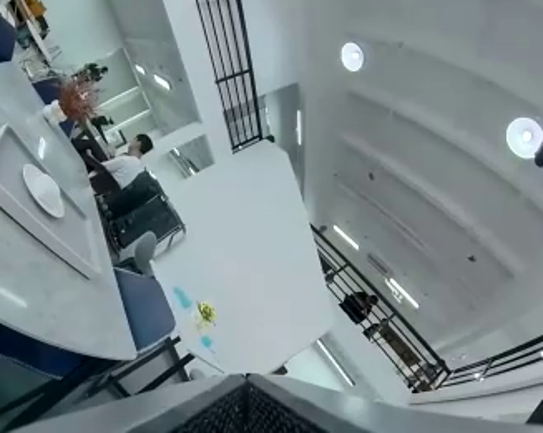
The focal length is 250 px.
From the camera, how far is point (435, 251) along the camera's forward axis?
512.2cm

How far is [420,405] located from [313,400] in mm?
5327

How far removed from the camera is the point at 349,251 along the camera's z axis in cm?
722.7

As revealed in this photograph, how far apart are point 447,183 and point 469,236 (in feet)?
3.602

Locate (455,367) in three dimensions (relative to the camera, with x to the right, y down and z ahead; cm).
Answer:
(381.0, 287.6, 396.0)

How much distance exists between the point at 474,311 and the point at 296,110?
20.171 feet

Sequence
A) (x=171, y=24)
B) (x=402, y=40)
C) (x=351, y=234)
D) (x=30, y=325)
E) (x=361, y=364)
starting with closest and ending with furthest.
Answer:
(x=30, y=325) < (x=171, y=24) < (x=402, y=40) < (x=361, y=364) < (x=351, y=234)

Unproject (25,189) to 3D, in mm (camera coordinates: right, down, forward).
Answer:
(-532, -77, 405)

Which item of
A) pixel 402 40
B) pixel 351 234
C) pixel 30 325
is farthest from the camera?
pixel 351 234

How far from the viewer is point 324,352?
4351 millimetres

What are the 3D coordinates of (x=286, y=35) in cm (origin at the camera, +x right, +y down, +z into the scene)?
(34.6, -345.4, 436.3)

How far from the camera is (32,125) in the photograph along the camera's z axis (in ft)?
2.029

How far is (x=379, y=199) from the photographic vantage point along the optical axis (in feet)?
19.844

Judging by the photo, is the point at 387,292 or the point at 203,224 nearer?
the point at 203,224

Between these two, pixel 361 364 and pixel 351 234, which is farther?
pixel 351 234

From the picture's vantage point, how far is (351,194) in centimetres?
672.2

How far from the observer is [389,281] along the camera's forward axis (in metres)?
6.466

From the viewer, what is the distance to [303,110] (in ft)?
18.313

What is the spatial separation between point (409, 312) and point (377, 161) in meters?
4.147

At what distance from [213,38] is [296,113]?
2792 millimetres

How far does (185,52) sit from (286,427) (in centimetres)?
470.3

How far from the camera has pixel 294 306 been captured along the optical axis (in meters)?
3.120

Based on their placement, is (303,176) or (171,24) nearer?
(171,24)
